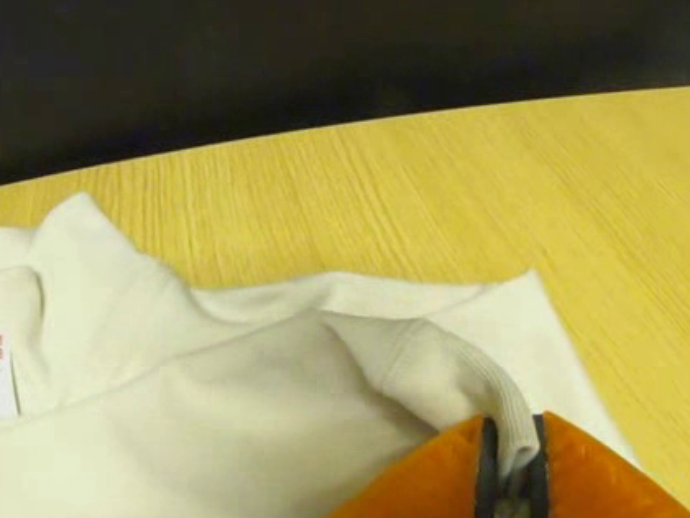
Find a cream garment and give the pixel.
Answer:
[101,426]

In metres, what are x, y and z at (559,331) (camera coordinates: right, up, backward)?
(0.092, -0.038, -0.215)

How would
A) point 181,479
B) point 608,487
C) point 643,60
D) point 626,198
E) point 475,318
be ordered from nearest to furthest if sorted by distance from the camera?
1. point 608,487
2. point 181,479
3. point 475,318
4. point 626,198
5. point 643,60

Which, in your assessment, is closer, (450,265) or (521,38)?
(450,265)

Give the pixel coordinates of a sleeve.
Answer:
[437,364]

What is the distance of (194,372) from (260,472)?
0.162 feet

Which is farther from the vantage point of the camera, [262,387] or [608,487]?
[262,387]

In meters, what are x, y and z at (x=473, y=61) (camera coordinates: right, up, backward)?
(0.083, 0.155, -0.333)

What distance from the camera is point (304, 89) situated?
0.319 m

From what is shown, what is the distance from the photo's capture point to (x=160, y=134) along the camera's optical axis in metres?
0.315

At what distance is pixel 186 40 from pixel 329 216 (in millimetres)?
140

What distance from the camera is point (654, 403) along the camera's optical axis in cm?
19.4

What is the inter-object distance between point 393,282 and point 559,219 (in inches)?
4.08

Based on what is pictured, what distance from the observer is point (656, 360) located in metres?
0.206

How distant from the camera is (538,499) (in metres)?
0.098

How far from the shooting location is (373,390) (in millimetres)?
187

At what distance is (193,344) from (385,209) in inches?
4.90

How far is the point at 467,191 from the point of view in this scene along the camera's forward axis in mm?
276

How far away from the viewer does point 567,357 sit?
207 mm
